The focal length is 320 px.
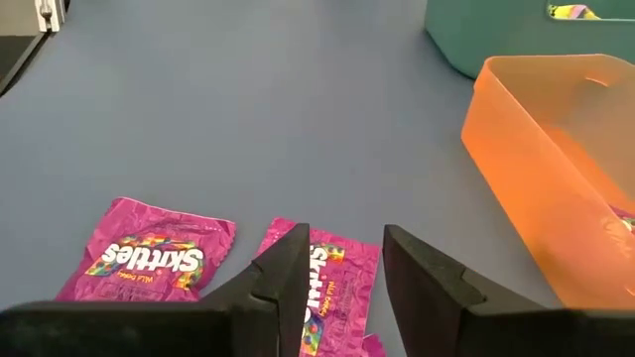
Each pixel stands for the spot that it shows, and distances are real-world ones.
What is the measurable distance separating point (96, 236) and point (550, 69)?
343 millimetres

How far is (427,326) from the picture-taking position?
0.074m

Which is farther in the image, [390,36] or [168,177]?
[390,36]

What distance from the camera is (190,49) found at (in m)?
0.335

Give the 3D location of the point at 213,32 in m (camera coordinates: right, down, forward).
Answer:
(-0.119, -0.164, 0.359)

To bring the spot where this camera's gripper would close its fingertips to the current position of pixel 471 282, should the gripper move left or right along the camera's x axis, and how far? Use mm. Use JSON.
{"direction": "right", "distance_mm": 21}

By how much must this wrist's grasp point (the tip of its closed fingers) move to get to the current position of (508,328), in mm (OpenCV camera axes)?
(18, 4, -61)

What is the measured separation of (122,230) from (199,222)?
0.148 feet

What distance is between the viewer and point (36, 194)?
21.2 cm

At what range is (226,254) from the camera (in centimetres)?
19.6

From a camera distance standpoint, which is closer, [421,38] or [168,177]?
[168,177]

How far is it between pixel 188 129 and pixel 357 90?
158mm

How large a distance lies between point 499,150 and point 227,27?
0.313 m

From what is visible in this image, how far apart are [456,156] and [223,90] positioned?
213 millimetres

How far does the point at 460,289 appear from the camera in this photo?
65 mm

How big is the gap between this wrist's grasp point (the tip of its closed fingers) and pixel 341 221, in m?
0.109

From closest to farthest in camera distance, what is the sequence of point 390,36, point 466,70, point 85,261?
point 85,261 → point 466,70 → point 390,36

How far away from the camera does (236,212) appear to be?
216 millimetres

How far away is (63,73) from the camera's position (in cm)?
29.4

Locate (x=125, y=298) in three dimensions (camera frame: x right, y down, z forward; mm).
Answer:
(-102, 63, 168)

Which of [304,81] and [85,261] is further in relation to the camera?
[304,81]

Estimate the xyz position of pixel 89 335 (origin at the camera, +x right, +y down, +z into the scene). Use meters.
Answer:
(-0.026, 0.017, 0.036)

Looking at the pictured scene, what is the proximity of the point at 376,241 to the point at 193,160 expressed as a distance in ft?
0.476

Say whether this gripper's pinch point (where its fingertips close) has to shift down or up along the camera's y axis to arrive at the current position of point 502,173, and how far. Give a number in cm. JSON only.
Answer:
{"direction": "up", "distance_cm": 2.3}

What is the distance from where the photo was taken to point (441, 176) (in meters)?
0.251

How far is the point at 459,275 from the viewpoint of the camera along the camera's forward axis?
7.1 centimetres

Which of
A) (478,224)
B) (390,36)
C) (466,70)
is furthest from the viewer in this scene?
(390,36)
